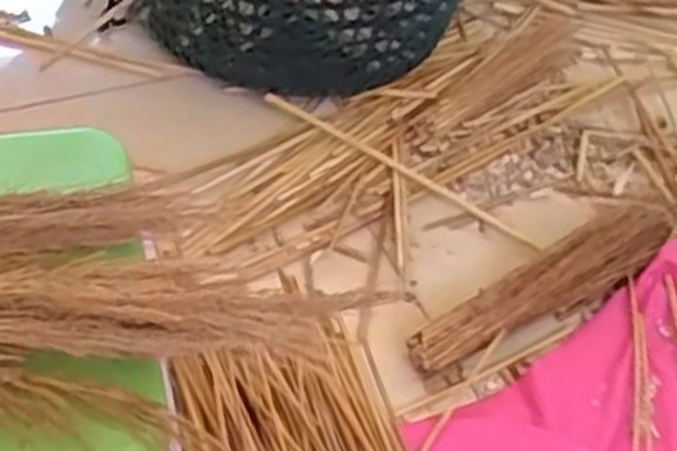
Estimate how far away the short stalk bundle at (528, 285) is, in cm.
91.9
